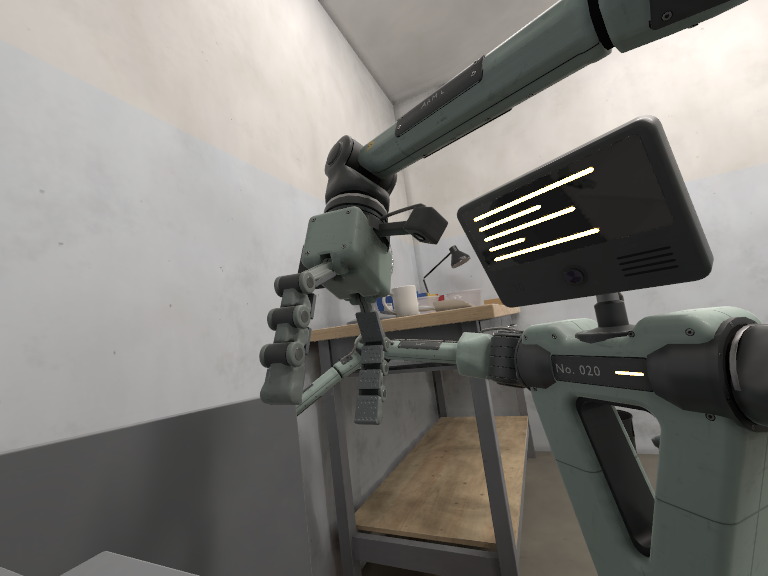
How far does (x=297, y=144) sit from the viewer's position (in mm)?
1340

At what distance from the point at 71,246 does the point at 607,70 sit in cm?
270.3

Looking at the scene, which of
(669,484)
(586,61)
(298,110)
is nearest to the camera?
(586,61)

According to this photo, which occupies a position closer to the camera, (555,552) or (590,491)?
(590,491)

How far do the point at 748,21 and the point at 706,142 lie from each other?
2.131ft

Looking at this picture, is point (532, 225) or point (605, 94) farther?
point (605, 94)

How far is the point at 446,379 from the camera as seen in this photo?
7.658 feet

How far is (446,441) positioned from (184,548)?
5.085ft

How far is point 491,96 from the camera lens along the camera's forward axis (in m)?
0.22

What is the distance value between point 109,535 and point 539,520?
1563 mm

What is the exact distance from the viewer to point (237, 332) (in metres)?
0.92

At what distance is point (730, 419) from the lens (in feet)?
1.10

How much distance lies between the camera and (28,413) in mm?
530

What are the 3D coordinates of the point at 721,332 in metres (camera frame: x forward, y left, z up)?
(0.339, -0.343, -0.045)

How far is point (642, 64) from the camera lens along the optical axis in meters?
1.96

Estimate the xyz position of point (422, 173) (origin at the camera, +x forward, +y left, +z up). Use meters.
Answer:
(2.496, -0.288, 0.857)

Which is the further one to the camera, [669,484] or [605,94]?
[605,94]

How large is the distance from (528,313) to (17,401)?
2205 mm

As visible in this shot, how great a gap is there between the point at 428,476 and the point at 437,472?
4.9cm

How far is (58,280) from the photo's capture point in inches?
23.31

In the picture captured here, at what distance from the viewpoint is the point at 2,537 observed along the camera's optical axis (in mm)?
327

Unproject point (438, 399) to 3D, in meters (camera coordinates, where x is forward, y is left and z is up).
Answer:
(2.237, -0.366, -0.748)

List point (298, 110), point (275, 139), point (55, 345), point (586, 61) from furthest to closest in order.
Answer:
point (298, 110) → point (275, 139) → point (55, 345) → point (586, 61)
